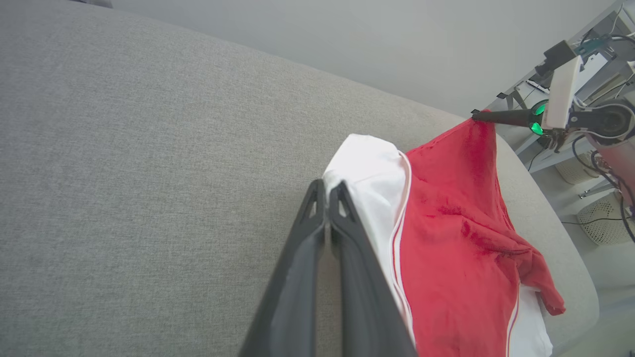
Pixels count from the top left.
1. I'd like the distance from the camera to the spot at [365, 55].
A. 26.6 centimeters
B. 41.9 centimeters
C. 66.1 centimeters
C.
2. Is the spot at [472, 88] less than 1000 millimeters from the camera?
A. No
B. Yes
B.
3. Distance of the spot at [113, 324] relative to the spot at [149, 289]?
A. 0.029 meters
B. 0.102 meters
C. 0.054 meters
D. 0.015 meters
A.
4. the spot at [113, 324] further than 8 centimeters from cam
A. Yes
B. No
A.
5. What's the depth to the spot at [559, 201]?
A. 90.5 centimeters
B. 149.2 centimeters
B.
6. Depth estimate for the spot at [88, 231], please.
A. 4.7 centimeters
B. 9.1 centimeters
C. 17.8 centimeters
C.
